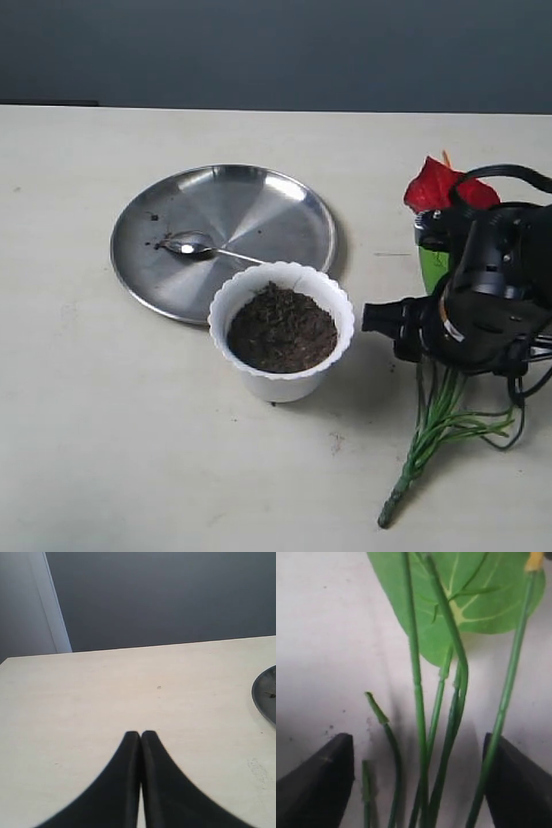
- How much reach is still needed along the approach axis to get level with the stems at (420, 724)? (Unit: centimeters)
- Close to 2.1 cm.
